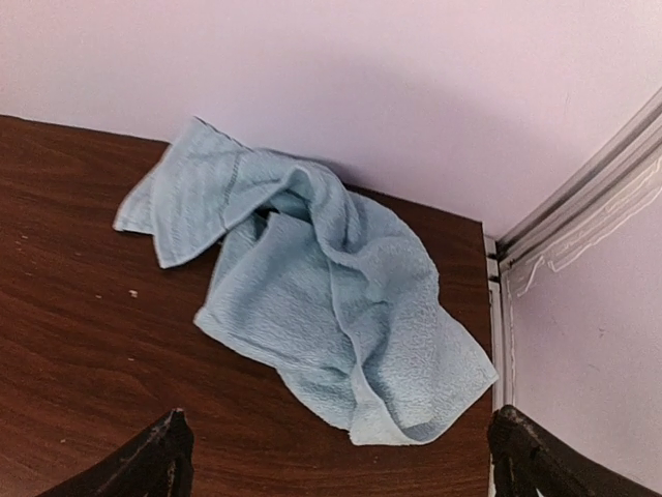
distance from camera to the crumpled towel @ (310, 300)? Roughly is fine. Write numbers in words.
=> Twenty-six centimetres.
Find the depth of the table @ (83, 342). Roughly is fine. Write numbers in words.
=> Twenty-two centimetres.
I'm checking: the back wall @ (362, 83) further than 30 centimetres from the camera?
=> No.
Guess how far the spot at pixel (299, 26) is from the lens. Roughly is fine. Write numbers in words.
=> Twenty-two centimetres.
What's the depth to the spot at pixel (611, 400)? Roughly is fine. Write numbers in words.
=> Twenty-one centimetres.
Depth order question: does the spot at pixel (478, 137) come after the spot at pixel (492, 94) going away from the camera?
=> Yes.
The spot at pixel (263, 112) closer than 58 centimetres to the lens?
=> Yes.
